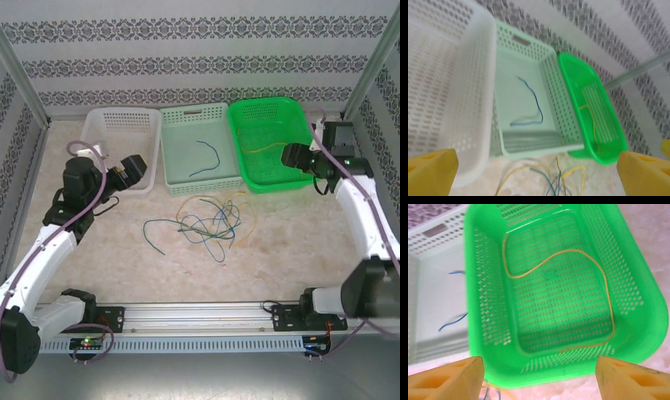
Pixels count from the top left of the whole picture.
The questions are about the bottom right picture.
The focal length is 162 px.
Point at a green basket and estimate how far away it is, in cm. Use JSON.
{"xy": [649, 298], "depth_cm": 18.8}
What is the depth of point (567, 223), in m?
0.36
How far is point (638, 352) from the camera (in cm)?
17.8
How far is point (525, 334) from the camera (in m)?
0.32
